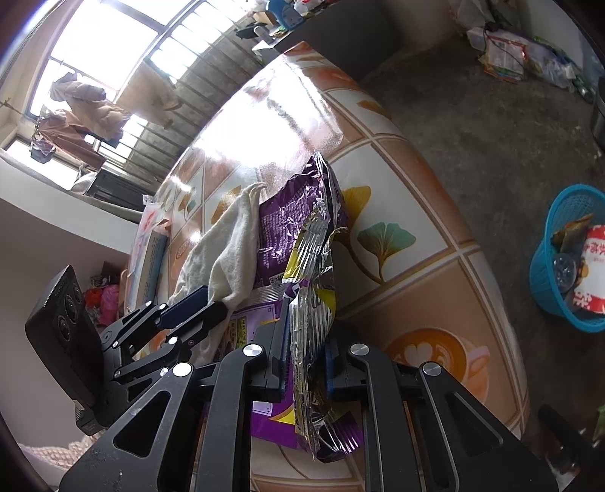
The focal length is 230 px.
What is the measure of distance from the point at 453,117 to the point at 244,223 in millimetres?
785

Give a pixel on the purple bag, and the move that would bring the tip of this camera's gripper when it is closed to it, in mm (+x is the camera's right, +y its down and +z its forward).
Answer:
(287, 227), offset (-16, -51, 32)

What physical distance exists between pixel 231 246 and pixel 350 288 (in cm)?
9.9

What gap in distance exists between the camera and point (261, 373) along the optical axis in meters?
0.073

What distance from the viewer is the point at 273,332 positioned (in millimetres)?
94

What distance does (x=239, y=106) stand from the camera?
1.083ft

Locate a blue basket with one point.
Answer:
(549, 272)

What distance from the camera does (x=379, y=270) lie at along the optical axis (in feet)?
0.395

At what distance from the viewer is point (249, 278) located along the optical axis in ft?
0.539

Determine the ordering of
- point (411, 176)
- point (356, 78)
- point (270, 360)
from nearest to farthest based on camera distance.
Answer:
point (270, 360), point (411, 176), point (356, 78)

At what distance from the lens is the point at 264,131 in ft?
0.780

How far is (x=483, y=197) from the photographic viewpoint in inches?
19.07

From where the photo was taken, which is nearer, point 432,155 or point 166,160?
point 432,155

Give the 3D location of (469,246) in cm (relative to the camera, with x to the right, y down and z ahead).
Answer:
(8.9, -0.1, 10.9)

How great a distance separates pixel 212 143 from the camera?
34.1 centimetres

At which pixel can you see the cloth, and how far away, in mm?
(234, 241), 176 mm

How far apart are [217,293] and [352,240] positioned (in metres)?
0.109

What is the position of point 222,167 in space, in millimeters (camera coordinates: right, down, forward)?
(-112, -104, 276)

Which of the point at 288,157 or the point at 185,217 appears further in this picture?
the point at 185,217

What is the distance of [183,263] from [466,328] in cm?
29.5
